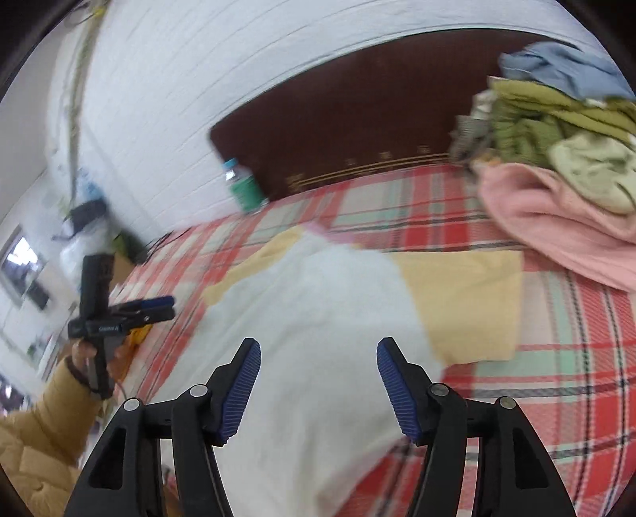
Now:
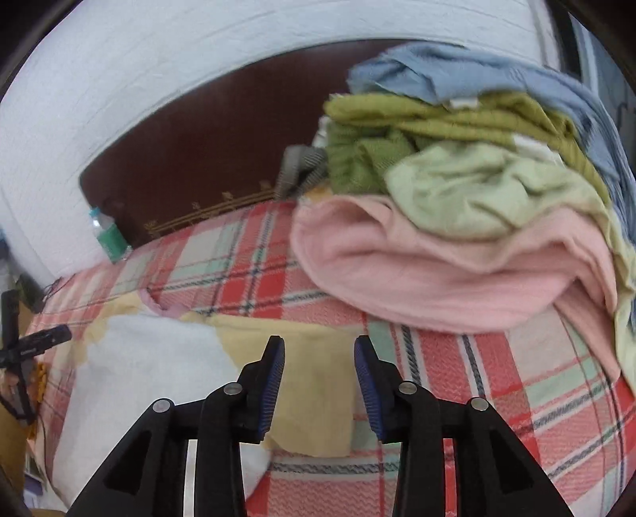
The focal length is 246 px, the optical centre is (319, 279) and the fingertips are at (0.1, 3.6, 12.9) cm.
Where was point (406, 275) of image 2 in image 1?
[567, 235]
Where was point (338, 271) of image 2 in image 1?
[518, 225]
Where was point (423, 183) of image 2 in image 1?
[574, 163]
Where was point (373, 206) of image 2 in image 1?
[543, 175]
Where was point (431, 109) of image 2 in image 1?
[573, 103]
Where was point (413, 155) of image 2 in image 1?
[565, 139]
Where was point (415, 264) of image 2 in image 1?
[572, 227]
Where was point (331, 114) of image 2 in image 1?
[499, 94]
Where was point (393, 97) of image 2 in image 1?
[546, 87]
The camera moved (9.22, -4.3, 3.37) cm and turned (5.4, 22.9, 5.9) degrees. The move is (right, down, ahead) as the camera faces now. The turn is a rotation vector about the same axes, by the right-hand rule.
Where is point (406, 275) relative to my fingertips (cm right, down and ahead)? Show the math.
In image 1: (567, 235)
Lens distortion: too large to triangulate
Depth ~ 18.4 cm
Right of the camera ~ 6.9 cm
Down from the camera ~ -0.3 cm
From the fingertips = (right, down, depth) - fingertips = (6.9, -0.3, 18.4) - (0.1, 3.6, 12.9) = (6.8, -3.9, 5.5) cm
Is that point where the fingertips would close? no
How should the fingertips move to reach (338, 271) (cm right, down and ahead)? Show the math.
In image 1: (518, 225)
Lens distortion: too large to triangulate
Depth ~ 21.5 cm
Right of the camera = (x - centre x) * depth / focal length = (338 - 319) * 21.5 / 246 = 1.7 cm
Down from the camera = (y - centre y) * depth / focal length = (271 - 279) * 21.5 / 246 = -0.7 cm
From the fingertips = (right, down, depth) - fingertips = (1.7, -0.7, 21.5) - (0.1, 3.6, 12.9) = (1.6, -4.3, 8.6) cm
Is that point where the fingertips would close? no
